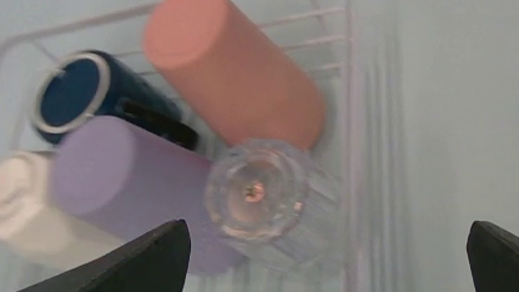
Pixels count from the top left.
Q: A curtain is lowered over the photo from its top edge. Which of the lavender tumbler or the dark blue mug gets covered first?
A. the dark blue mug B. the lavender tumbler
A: A. the dark blue mug
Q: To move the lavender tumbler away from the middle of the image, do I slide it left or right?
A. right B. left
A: B. left
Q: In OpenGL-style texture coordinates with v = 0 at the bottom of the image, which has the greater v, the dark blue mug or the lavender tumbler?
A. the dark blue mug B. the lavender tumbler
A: A. the dark blue mug
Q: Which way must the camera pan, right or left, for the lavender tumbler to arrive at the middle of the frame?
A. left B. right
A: A. left
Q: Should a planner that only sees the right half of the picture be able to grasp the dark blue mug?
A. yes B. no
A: B. no
